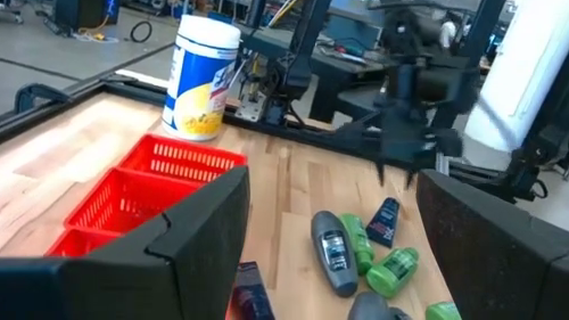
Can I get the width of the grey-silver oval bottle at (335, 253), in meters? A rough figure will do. 0.04
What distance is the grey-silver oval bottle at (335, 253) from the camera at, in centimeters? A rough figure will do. 43
